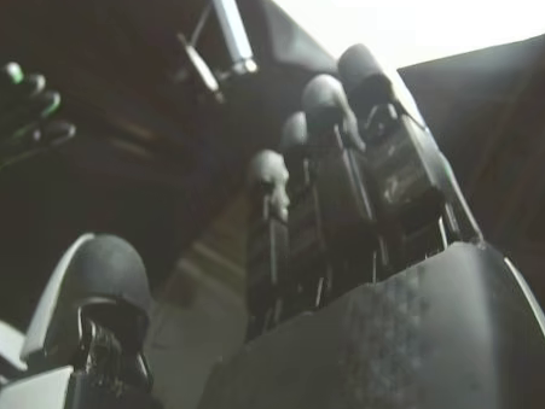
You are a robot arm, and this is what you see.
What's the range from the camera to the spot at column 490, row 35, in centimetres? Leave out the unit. 60.6
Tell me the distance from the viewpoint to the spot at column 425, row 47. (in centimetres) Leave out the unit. 66.9
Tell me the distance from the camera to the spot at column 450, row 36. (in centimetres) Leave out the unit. 63.3
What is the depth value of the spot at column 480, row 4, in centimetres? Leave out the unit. 56.7
